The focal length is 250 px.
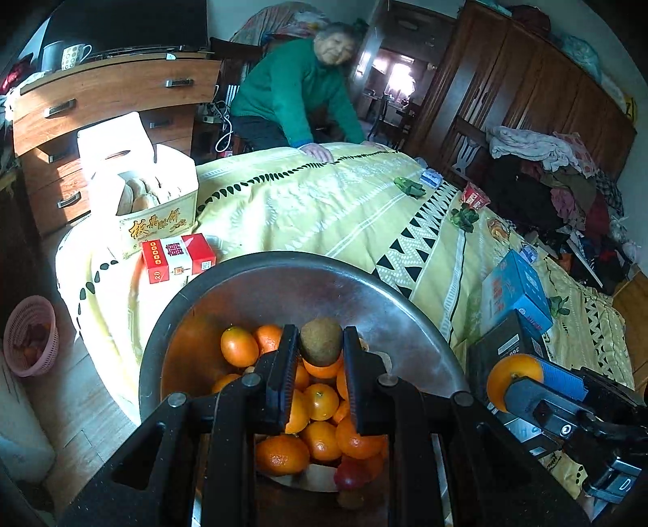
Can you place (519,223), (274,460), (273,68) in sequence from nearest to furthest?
1. (274,460)
2. (273,68)
3. (519,223)

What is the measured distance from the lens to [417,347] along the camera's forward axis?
26.0 cm

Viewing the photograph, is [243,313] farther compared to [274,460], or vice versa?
[243,313]

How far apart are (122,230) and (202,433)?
272 mm

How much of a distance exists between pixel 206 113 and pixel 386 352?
4.189ft

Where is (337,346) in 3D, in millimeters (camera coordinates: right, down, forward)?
(7, 36, 113)

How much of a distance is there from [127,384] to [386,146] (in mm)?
1405

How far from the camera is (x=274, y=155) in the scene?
61.2 centimetres

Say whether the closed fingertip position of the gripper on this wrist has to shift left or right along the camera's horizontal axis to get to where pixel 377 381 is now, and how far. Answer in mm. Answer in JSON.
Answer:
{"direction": "right", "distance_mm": 19}

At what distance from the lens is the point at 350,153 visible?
878mm

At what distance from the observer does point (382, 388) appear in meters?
0.07

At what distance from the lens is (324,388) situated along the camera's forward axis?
0.19m

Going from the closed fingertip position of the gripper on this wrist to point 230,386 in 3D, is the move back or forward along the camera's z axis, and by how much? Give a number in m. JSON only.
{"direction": "back", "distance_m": 0.058}

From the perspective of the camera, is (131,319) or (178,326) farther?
(131,319)

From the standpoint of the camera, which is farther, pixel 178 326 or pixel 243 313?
pixel 243 313

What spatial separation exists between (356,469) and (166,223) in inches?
13.59

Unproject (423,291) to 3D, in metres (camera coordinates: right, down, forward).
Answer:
(0.179, 0.039, 0.420)

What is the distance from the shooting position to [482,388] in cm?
22.7

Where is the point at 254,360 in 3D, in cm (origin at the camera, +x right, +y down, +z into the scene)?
(-6.1, 8.0, 20.5)

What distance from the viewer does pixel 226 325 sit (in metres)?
0.21

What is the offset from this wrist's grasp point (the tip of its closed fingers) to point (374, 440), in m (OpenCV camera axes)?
(0.039, 0.095, 0.025)

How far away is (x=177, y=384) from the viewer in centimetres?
13.7

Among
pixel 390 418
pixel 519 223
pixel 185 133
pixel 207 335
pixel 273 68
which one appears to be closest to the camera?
pixel 390 418

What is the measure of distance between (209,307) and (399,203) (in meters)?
0.60

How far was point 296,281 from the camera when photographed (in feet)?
0.83

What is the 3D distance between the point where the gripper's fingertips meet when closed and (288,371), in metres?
0.05

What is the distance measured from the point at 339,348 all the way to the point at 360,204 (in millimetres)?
499
